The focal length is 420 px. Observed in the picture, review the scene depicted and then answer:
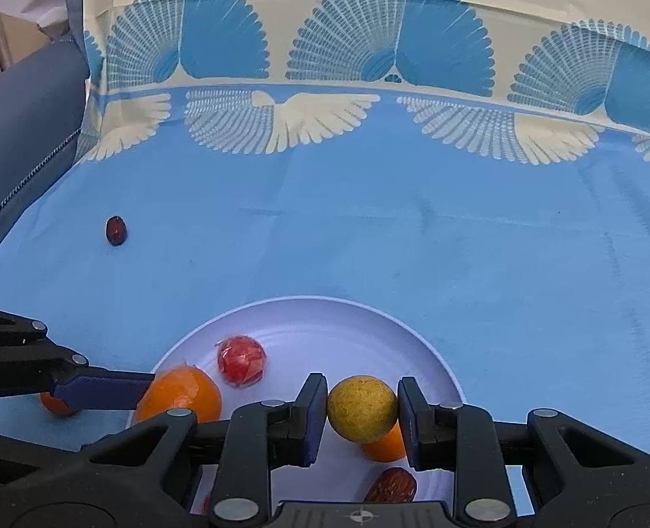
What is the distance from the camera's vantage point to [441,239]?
35.9 cm

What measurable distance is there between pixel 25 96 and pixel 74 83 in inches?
3.82

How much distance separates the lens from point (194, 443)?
0.282ft

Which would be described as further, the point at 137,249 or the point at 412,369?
the point at 137,249

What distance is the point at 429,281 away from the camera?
1.074 feet

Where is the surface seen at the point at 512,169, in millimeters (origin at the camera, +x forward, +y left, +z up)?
(429, -203, 107)

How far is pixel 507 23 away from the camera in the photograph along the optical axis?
1.526ft

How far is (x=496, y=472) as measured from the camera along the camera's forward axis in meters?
0.06

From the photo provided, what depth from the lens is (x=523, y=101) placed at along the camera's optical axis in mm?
522

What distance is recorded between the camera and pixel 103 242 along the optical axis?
15.90 inches

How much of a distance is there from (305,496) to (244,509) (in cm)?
18.3

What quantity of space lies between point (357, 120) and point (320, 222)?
19.2 centimetres

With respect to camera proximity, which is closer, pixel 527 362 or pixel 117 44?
pixel 527 362

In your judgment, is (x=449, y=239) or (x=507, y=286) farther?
(x=449, y=239)

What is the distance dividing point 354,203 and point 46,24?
0.68 metres

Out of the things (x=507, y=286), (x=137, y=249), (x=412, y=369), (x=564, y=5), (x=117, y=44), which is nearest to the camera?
(x=412, y=369)

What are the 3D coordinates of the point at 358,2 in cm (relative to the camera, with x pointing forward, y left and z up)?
(48.9, -3.7, 34.7)

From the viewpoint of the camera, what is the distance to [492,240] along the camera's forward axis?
354 millimetres

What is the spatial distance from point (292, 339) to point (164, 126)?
1.456 ft

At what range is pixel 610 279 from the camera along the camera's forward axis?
12.06 inches

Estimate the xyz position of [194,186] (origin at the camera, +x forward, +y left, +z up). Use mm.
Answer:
(459, 146, 87)

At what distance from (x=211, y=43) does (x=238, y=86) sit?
0.08 metres

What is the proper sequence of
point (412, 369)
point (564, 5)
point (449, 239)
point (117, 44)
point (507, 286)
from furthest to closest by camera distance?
1. point (117, 44)
2. point (564, 5)
3. point (449, 239)
4. point (507, 286)
5. point (412, 369)
